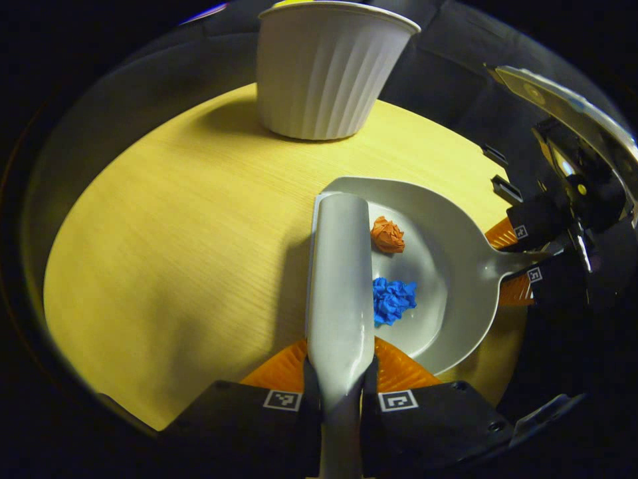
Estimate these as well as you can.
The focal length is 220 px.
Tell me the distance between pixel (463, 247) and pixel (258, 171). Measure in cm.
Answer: 25.3 cm
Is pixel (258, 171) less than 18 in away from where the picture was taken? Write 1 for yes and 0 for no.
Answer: 1
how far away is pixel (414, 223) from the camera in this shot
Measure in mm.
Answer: 213 mm
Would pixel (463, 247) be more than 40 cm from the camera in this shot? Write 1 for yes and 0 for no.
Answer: 0
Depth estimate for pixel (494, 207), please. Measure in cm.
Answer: 27.4 cm
